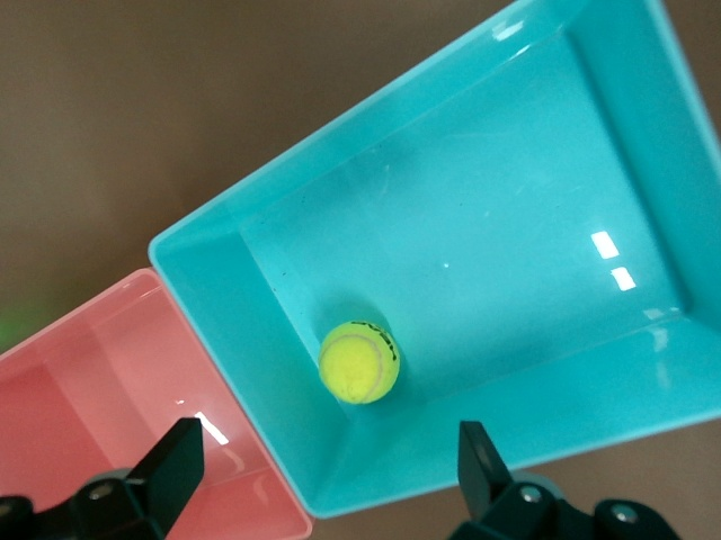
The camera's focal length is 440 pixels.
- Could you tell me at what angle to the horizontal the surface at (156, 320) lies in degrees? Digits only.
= 1
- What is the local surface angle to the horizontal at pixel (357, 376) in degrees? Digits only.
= 18
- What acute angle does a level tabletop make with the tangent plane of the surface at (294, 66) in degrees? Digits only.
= 0
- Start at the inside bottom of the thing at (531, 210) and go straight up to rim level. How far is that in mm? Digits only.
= 92
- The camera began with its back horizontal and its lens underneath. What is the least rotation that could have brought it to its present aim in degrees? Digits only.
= 23
